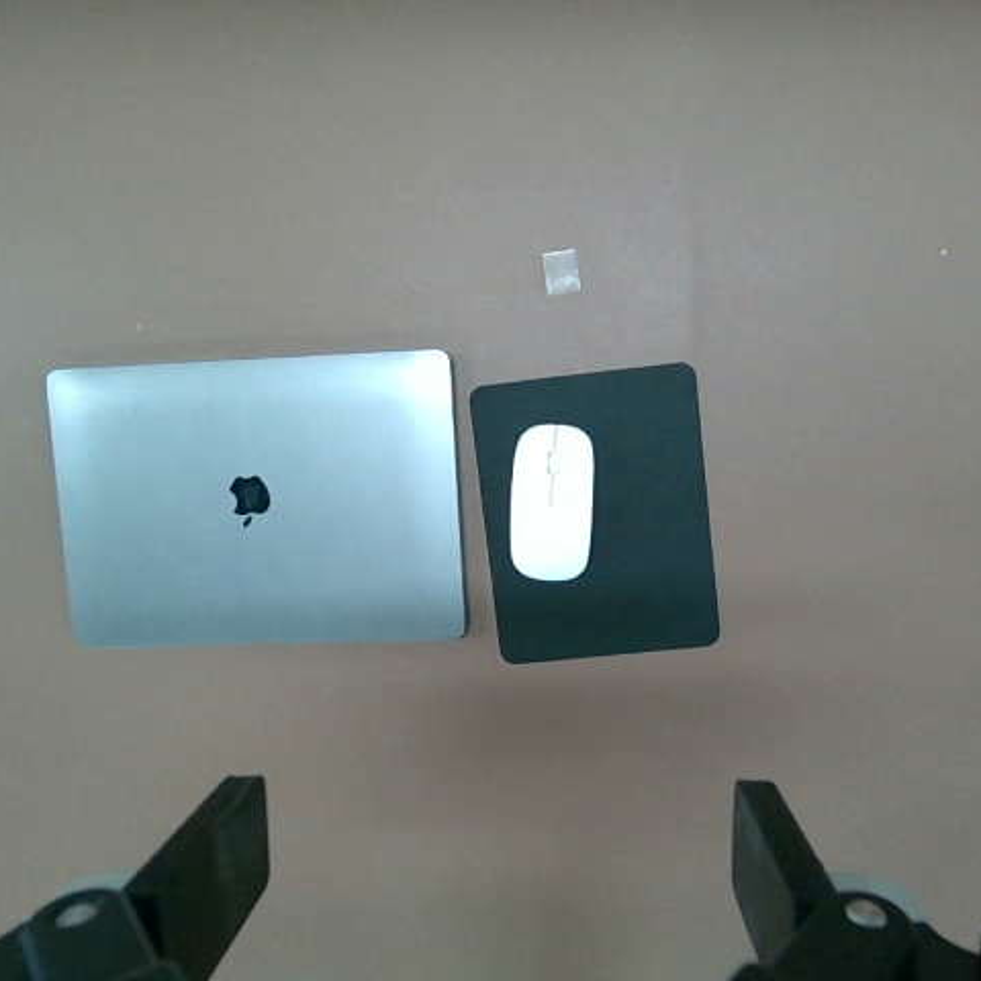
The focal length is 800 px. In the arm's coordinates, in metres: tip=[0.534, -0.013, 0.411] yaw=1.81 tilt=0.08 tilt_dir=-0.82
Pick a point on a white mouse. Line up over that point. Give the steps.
White mouse: pixel (552, 489)
Spot straight below the gripper: (579, 513)
Offset right in the picture: about -0.019 m
Offset up in the picture: about 0.018 m
Picture right, in the arm's axes = (cos(yaw), sin(yaw)) = (cos(1.81), sin(1.81)) = (-0.237, 0.972)
Picture up, in the arm's axes = (-sin(yaw), cos(yaw)) = (-0.972, -0.237)
Move = offset right * picture right + offset up * picture up = -0.019 * (-0.237, 0.972) + 0.018 * (-0.972, -0.237) = (-0.013, -0.023) m
Goal = tip + move = (0.534, -0.013) + (-0.013, -0.023) = (0.521, -0.036) m
Distance to move = sqrt((-0.013)^2 + (-0.023)^2) = 0.026 m
Lined up before the move (within 0.02 m)? 0.026 >= 0.02, so no
